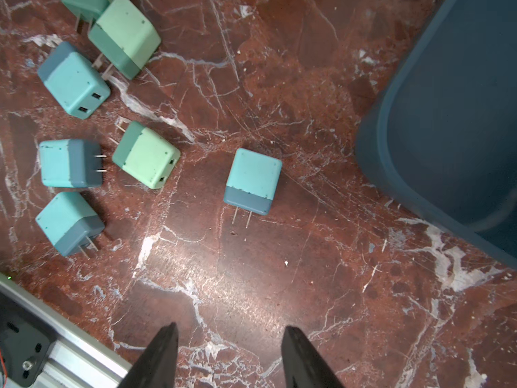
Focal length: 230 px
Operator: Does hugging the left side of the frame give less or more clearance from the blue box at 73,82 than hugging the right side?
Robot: less
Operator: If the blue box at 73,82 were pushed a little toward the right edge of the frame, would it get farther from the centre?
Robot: no
